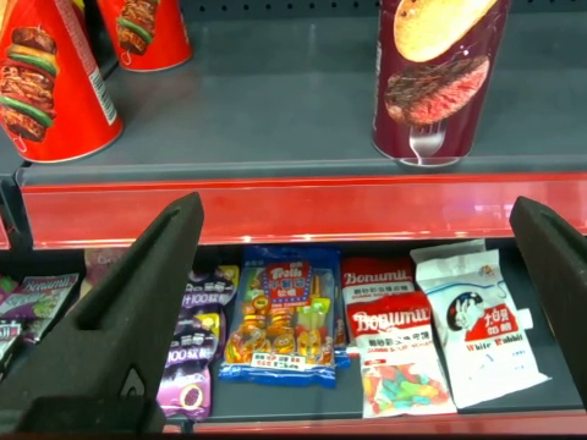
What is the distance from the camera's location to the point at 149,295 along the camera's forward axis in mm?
90

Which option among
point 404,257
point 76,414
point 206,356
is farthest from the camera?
point 404,257

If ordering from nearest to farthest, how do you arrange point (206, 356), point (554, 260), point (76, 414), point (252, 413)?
point (76, 414) → point (554, 260) → point (252, 413) → point (206, 356)

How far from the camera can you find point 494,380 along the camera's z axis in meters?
0.528

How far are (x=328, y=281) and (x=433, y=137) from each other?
45.3 centimetres

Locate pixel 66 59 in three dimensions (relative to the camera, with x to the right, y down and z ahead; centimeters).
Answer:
(-13.0, -9.3, 24.6)

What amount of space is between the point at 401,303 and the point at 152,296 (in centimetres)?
55.4

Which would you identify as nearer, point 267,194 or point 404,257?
point 267,194

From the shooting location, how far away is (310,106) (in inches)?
12.13

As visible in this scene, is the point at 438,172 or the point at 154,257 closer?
the point at 154,257

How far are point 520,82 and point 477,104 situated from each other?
14.3cm

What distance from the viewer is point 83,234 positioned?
26.8cm

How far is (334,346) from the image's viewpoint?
1.901ft

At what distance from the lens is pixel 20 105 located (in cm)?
24.7

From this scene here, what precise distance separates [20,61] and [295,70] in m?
0.202

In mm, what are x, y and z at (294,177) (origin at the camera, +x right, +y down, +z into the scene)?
(1, -25, 246)

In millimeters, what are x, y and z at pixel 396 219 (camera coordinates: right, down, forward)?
(62, 0, 239)

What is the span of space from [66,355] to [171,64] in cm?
35.2

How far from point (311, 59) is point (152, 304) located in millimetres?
335

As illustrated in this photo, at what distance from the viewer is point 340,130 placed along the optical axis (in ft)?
0.916

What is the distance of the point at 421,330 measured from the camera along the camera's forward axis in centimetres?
56.4

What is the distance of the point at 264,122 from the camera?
294mm

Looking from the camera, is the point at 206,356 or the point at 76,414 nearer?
the point at 76,414
